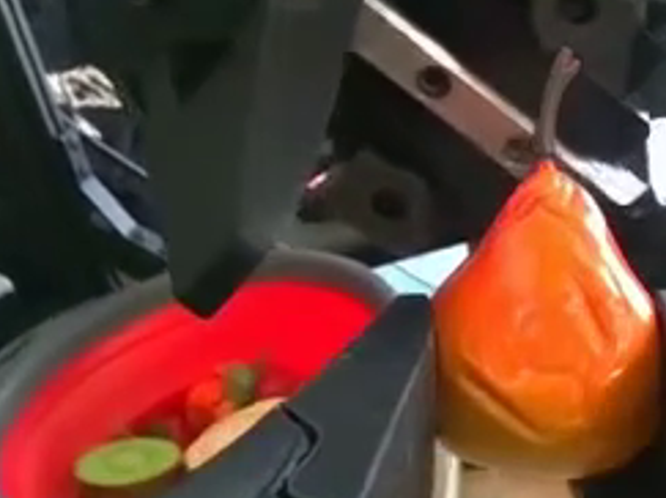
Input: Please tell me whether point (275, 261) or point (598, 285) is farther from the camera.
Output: point (275, 261)
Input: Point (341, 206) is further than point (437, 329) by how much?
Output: 8.0 cm
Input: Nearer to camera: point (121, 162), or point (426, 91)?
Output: point (426, 91)
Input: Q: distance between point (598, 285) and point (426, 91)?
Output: 7.1 cm
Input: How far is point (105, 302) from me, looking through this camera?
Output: 50.6 cm
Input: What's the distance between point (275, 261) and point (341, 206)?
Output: 33.7 cm
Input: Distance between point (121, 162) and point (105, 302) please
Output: 14.0 cm
